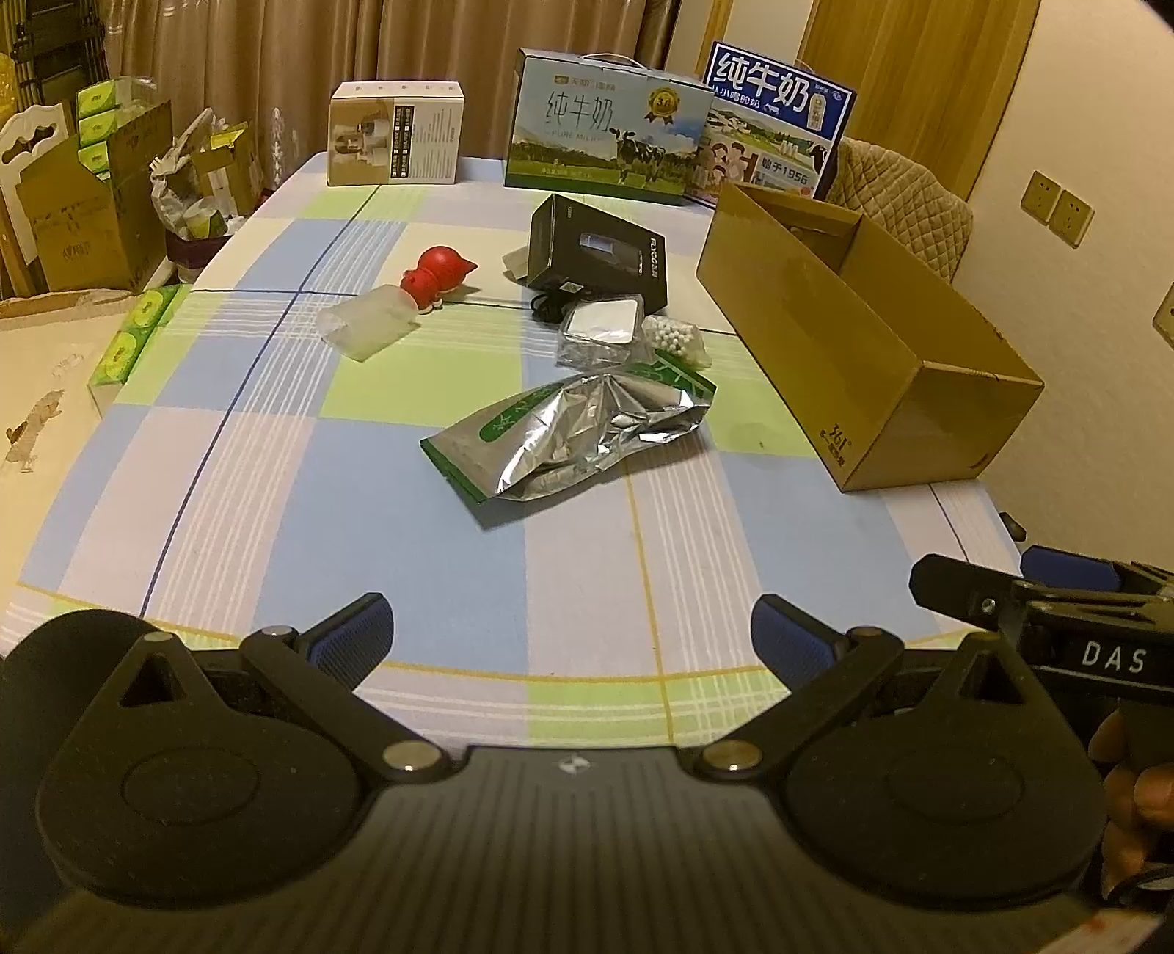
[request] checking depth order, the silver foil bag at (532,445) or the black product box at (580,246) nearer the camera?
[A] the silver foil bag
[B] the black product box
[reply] A
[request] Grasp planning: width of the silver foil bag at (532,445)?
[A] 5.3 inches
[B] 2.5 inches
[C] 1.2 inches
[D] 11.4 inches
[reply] B
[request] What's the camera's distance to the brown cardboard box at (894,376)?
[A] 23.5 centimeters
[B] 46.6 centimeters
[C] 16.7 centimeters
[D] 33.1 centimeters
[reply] D
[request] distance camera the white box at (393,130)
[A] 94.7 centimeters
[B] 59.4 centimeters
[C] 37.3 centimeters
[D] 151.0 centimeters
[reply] B
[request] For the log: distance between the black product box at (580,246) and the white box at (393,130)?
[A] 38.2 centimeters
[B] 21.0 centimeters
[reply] A
